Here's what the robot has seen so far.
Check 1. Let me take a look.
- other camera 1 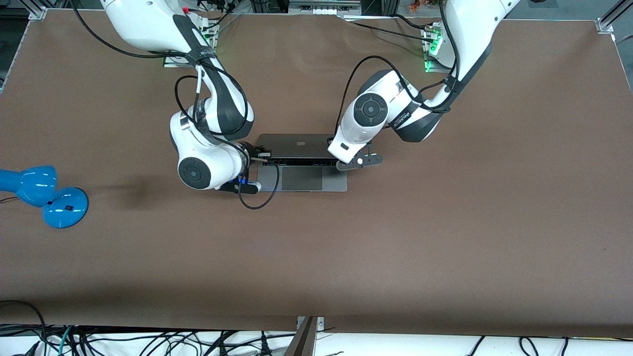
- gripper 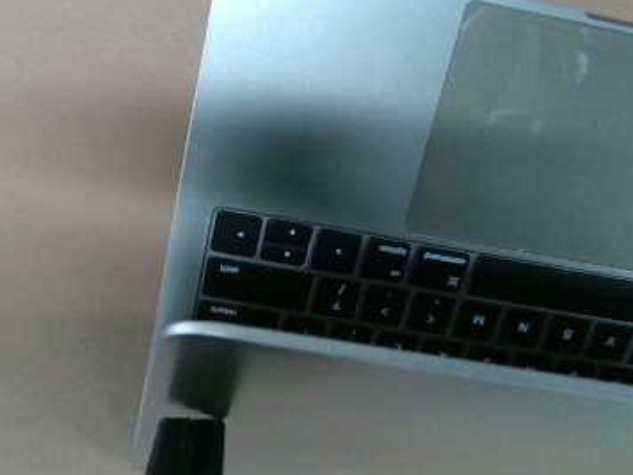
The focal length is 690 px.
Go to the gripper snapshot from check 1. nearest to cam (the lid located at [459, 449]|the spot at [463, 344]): the lid located at [459, 449]
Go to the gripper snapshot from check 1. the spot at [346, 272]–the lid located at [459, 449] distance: 8.3 centimeters
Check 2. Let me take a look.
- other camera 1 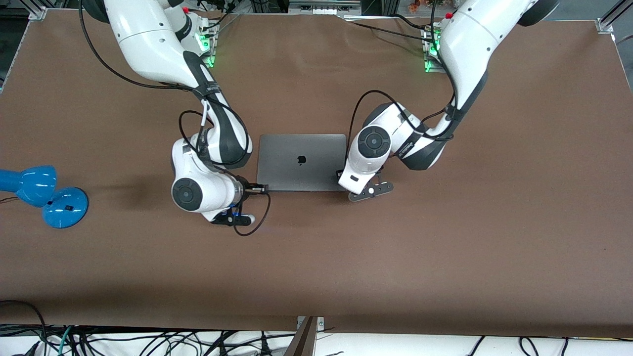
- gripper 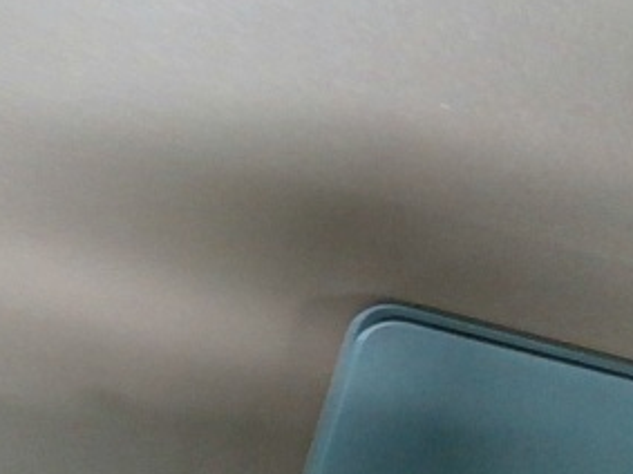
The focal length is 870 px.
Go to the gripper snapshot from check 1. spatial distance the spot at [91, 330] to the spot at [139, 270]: 3.2 centimeters
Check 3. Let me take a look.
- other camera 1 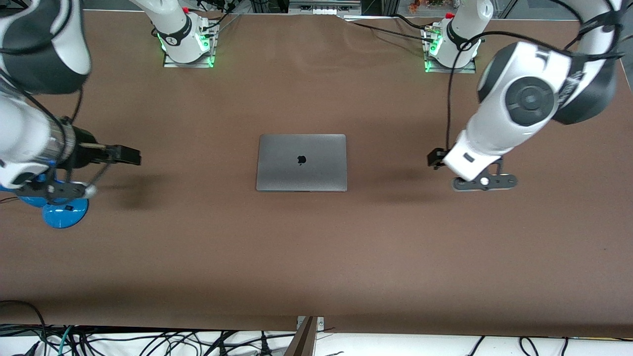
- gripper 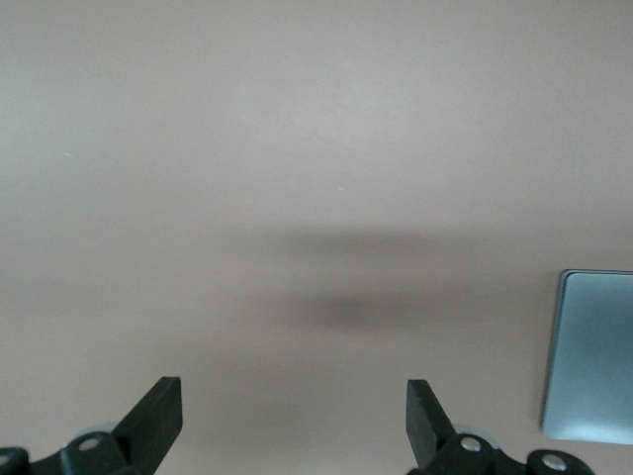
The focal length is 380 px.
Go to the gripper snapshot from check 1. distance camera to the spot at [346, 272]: 26.4 centimeters
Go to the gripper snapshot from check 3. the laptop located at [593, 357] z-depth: 43.4 centimeters
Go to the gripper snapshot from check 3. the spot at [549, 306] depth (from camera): 43.3 centimeters
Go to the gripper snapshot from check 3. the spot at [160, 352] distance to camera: 48.8 centimeters
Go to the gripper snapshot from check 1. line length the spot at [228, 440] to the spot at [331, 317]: 8.7 centimeters
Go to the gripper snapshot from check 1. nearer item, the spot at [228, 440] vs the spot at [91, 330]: the spot at [228, 440]
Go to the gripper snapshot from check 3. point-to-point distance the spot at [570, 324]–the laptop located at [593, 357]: 4.9 centimeters
